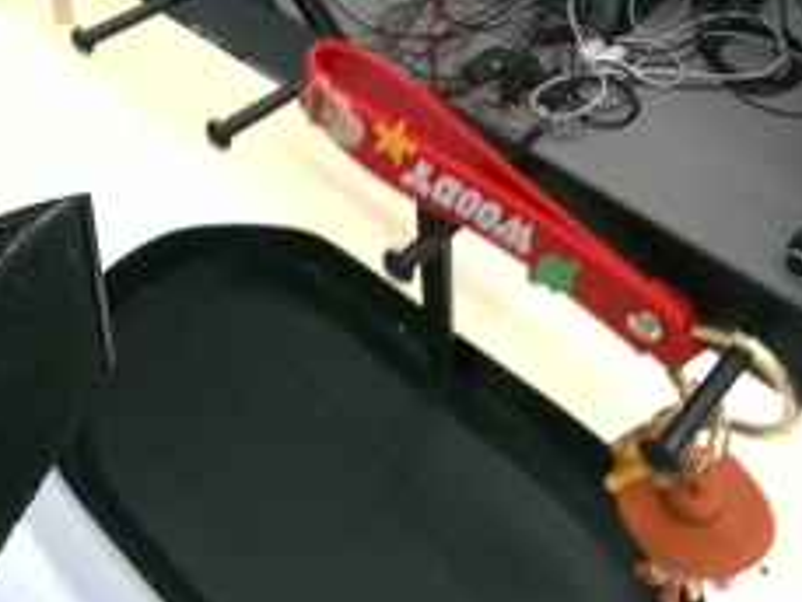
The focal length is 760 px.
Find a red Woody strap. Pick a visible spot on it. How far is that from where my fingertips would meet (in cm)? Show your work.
Where the fingertips would meet: at (444, 236), depth ≈ 11.2 cm
Red Woody strap: at (383, 117), depth ≈ 17.3 cm
Ahead = object depth − fingertip depth = 17.3 − 11.2 = 6.1 cm
Right of the fingertips ≈ -0.9 cm
Down from the fingertips ≈ -2.3 cm
Distance = √(ahead² + right² + down²) = √(6.1² + (-0.9)² + (-2.3)²) = 6.6 cm
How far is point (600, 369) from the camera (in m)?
0.365
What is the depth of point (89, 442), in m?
0.336
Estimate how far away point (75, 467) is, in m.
0.324
